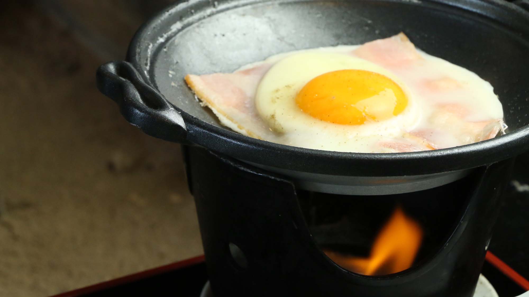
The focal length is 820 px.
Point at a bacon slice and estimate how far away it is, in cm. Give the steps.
Location: (233, 99)
Edge pixels: (187, 74), (275, 136)
Apparent size = sqrt((275 - 187)**2 + (136 - 74)**2) = 108 px
Real size ~ 4.2 cm
Distance = focal length * real size / apparent size = 820 * 4.2 / 108 = 31.9 cm
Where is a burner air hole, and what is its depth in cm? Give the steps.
Location: (385, 225)
Edge pixels: (312, 236), (461, 215)
Apparent size = sqrt((461 - 312)**2 + (236 - 215)**2) = 150 px
Real size ~ 6.1 cm
Distance = focal length * real size / apparent size = 820 * 6.1 / 150 = 33.3 cm
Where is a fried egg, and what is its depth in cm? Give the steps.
Location: (354, 99)
Edge pixels: (195, 94), (500, 104)
Apparent size = sqrt((500 - 195)**2 + (104 - 94)**2) = 305 px
Real size ~ 11.6 cm
Distance = focal length * real size / apparent size = 820 * 11.6 / 305 = 31.2 cm
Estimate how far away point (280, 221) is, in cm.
27.9
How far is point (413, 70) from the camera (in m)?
0.34
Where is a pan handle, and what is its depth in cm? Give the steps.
Location: (140, 102)
Edge pixels: (100, 66), (185, 142)
Apparent size = sqrt((185 - 100)**2 + (142 - 66)**2) = 114 px
Real size ~ 3.7 cm
Distance = focal length * real size / apparent size = 820 * 3.7 / 114 = 26.6 cm
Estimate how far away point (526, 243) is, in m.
0.39
